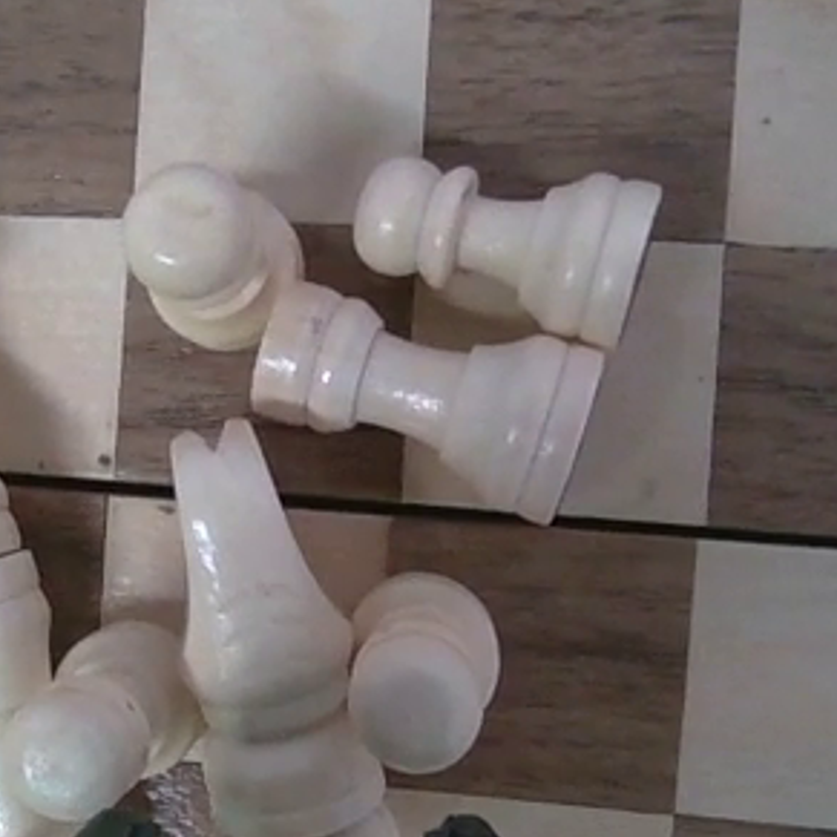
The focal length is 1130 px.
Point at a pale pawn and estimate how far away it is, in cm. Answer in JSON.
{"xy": [504, 409], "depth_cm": 10.1}
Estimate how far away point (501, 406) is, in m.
0.101
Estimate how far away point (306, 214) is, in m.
0.118
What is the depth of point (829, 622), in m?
0.111
